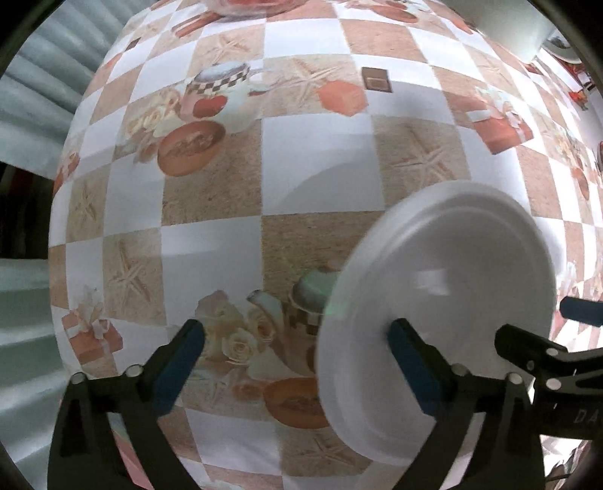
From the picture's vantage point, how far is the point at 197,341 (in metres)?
0.102

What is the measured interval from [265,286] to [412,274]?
8.3cm

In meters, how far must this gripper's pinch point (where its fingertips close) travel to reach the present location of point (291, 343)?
0.016

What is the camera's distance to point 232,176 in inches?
5.38

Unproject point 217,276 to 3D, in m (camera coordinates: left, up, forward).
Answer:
(0.048, -0.012, 0.136)

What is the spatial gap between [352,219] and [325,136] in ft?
0.186

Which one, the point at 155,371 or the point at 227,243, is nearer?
the point at 155,371

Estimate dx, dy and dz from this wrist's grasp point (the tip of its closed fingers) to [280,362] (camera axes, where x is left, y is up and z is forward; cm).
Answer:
(1.0, -2.9, 0.0)

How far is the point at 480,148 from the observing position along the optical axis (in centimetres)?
12.2

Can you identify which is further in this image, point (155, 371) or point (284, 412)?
point (284, 412)

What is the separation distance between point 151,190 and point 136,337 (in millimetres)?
113

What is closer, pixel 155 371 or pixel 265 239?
pixel 155 371

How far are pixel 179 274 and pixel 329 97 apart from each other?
157mm

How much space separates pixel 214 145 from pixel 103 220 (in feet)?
0.387

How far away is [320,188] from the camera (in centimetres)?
13.2

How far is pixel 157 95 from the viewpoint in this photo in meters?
0.146

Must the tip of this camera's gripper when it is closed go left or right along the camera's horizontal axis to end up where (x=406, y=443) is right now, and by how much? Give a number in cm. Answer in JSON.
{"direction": "right", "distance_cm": 6.6}

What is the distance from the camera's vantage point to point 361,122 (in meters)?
0.130

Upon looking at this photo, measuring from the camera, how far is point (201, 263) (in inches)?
5.39

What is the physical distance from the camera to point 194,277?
137 mm

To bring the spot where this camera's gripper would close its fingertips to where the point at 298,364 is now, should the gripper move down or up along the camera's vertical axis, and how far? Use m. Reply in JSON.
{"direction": "down", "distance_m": 0.030}

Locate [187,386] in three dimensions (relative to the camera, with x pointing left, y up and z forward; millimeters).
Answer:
(79, -94, 136)

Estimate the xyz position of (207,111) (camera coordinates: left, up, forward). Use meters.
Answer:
(0.067, 0.110, 0.140)

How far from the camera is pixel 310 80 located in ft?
0.441

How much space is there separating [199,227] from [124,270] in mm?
77
